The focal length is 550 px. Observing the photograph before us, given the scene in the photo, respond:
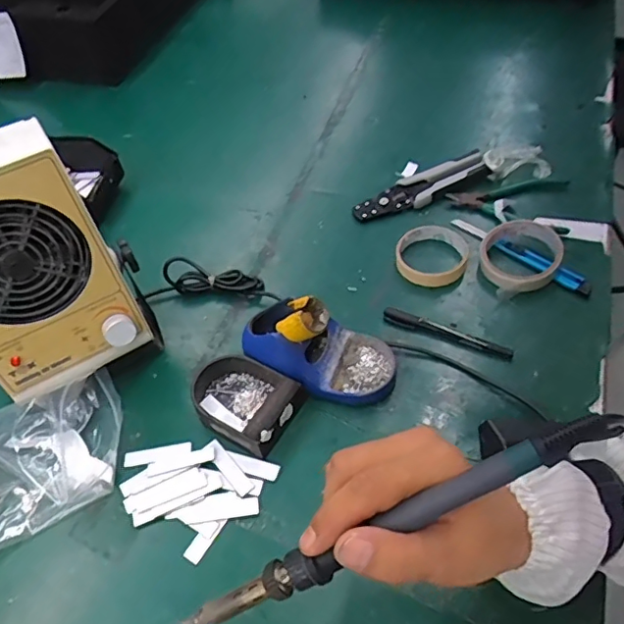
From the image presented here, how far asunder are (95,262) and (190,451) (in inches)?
7.65

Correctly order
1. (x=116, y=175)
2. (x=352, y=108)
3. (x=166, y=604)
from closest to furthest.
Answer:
(x=166, y=604)
(x=116, y=175)
(x=352, y=108)

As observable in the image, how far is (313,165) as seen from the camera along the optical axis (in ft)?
2.53

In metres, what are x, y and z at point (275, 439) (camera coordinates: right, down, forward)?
(-0.034, 0.117, 0.506)

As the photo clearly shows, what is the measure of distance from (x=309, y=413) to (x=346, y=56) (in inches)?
27.80

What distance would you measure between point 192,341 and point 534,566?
40.8 cm

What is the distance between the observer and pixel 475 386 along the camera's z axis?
537 millimetres

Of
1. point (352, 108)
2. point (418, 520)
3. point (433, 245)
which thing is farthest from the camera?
point (352, 108)

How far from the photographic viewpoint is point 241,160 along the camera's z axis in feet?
2.86

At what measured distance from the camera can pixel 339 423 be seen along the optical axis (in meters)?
0.53

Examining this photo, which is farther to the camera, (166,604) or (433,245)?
(433,245)

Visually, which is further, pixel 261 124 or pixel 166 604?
pixel 261 124

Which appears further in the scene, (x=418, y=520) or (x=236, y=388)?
(x=236, y=388)

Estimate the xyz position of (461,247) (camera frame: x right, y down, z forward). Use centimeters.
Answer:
(17.6, -7.5, 64.7)

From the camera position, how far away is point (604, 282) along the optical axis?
59.7 centimetres

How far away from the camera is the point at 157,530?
1.570ft

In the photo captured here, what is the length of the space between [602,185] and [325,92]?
434 millimetres

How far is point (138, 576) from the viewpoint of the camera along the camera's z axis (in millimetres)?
458

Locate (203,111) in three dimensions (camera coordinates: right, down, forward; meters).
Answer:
(-0.177, -0.328, 0.900)

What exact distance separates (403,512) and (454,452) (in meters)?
0.04

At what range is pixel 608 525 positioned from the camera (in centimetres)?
32.9

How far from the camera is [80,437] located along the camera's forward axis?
53.3 cm

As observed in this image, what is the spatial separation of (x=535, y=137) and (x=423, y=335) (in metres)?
0.38
